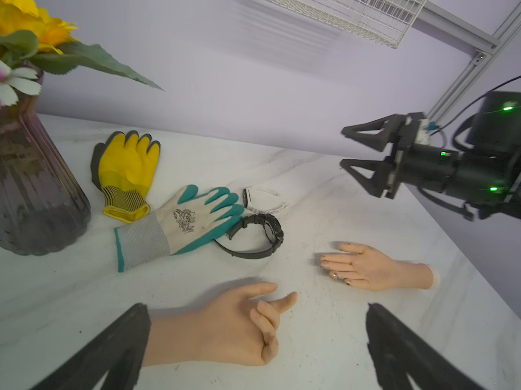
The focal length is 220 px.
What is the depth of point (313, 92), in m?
0.603
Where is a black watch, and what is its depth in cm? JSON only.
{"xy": [265, 220], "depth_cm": 40.7}
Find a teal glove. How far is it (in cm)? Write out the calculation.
Position in the image: (191, 220)
Edges: (118, 254), (237, 194)
Size in the image = √((237 − 118)² + (254 − 194)²) = 133 px
True size ≈ 21.7 cm
Distance from the camera = focal length × true size ÷ size in the image = 220 × 21.7 ÷ 133 = 35.9 cm
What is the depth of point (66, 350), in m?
0.243
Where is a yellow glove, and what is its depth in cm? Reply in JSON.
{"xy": [124, 160], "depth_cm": 41.3}
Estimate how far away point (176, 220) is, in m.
0.374
